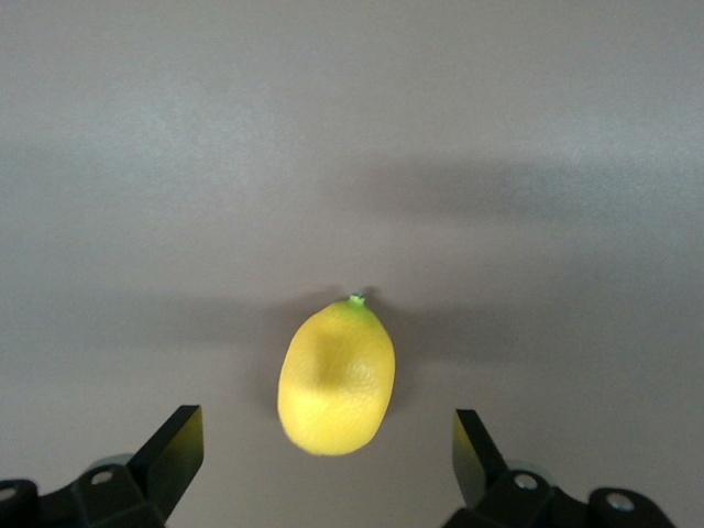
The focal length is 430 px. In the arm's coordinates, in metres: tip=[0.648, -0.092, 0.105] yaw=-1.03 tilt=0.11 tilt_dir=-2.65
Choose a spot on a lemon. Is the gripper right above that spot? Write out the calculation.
Lemon: pixel (334, 377)
Where the gripper would land: (335, 374)
Gap right in the picture: about 0.000 m
Gap up in the picture: about -0.002 m
Picture right, in the arm's axes = (cos(yaw), sin(yaw)) = (cos(-1.03), sin(-1.03)) = (0.515, -0.857)
Picture up, in the arm's axes = (-sin(yaw), cos(yaw)) = (0.857, 0.515)
Move = gap right * picture right + gap up * picture up = 0.000 * (0.515, -0.857) + (-0.002) * (0.857, 0.515) = (-0.002, -0.001) m
Target = tip + move = (0.648, -0.092) + (-0.002, -0.001) = (0.646, -0.093) m
Distance to move = sqrt((-0.002)^2 + (-0.001)^2) = 0.002 m
Lined up (within 0.02 m)? 0.002 < 0.02, so yes
